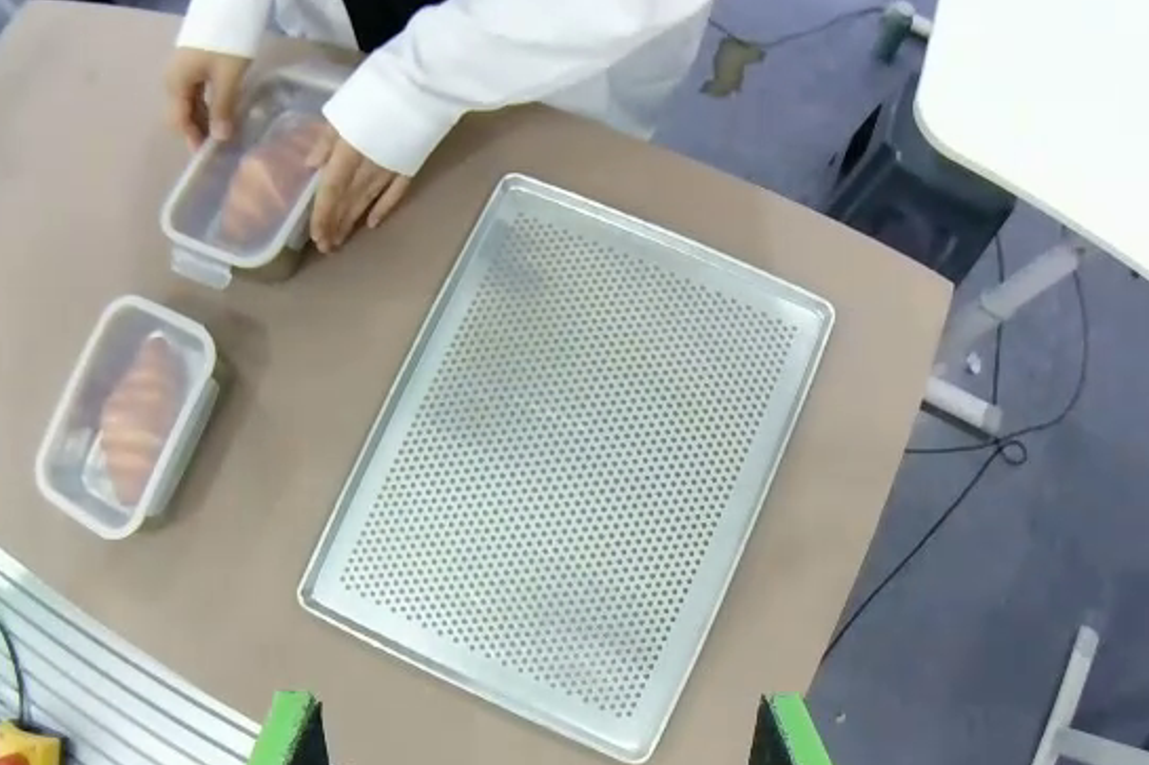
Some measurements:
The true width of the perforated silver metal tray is 30.8cm.
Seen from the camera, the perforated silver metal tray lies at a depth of 60.4cm.
